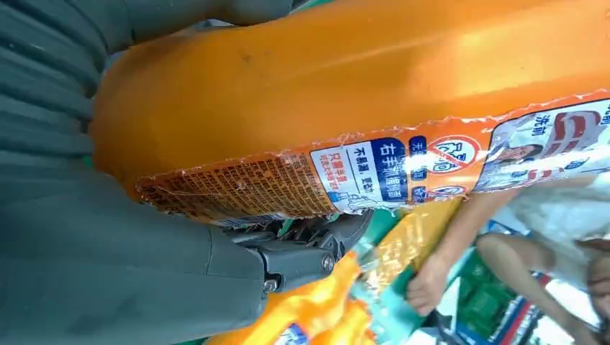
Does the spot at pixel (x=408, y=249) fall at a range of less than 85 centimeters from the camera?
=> yes
